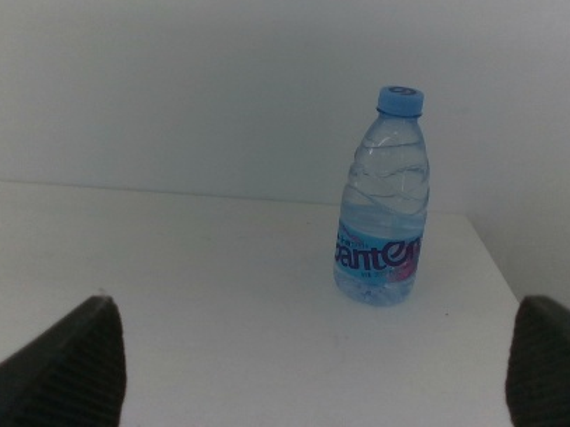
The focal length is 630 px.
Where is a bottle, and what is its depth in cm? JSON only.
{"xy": [385, 189], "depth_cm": 44.2}
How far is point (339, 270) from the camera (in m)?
0.49
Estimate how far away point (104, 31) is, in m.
0.58
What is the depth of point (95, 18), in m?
0.58
